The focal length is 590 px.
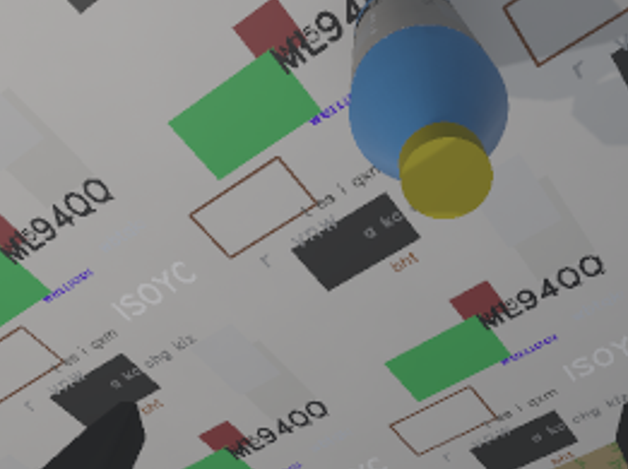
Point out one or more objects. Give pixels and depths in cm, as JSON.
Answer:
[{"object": "bottle", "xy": [424, 95], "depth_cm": 20.6}]

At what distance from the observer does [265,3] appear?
350 mm

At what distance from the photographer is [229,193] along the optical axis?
424 millimetres

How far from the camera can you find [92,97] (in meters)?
0.39

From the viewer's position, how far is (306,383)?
0.52 meters

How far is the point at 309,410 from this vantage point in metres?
0.53

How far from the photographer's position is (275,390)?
523 mm
